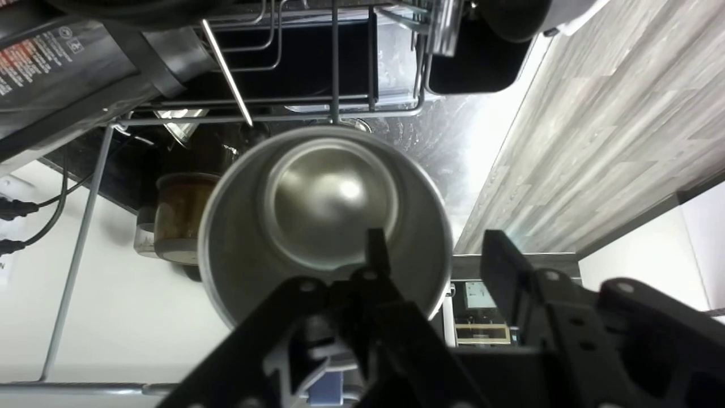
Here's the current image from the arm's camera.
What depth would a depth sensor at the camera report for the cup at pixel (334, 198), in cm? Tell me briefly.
20.6 centimeters.
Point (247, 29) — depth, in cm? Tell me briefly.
Approximately 30.2 centimeters.
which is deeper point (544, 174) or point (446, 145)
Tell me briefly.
Point (544, 174), it's more distant.
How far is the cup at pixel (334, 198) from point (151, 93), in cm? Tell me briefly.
14.8 centimeters or so.
